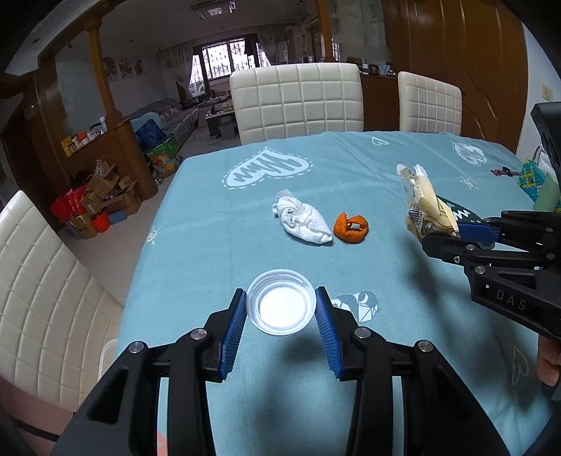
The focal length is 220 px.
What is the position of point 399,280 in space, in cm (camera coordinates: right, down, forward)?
(12.5, 4.5, 20.0)

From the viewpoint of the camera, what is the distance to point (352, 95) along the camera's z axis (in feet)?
1.751

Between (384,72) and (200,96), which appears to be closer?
(384,72)

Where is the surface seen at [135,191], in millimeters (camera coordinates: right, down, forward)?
(-1507, -483, 1827)

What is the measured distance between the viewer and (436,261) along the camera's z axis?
207 millimetres

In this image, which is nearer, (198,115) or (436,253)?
(436,253)

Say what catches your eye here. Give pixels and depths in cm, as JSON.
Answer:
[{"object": "orange peel", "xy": [351, 228], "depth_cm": 25.1}, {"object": "crumpled white tissue", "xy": [303, 223], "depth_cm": 24.9}, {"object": "table", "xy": [210, 218], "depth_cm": 30.9}, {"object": "white plastic lid", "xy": [281, 306], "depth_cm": 12.3}]

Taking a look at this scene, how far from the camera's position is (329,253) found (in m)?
0.238

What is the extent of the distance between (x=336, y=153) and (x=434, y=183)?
0.209 m

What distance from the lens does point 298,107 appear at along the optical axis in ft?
1.825

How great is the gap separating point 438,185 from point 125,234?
215.1cm

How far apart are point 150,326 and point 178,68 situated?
6186 millimetres

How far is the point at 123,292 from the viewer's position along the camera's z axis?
1.159 m

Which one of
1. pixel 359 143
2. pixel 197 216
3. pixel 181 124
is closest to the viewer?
pixel 197 216

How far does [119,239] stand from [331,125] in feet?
6.328

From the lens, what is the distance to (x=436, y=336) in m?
0.149

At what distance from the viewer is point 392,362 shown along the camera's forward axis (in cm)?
6.1

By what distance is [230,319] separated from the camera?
0.291ft
